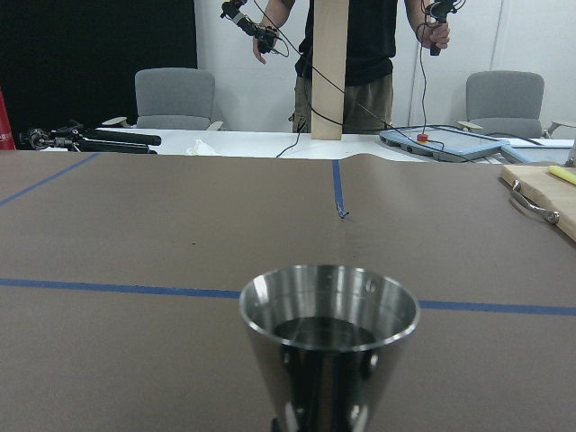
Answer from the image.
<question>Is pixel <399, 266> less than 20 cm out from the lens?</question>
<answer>no</answer>
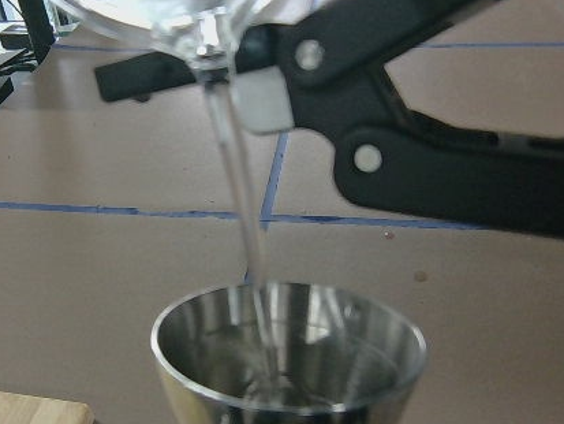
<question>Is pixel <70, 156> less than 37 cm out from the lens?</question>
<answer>no</answer>
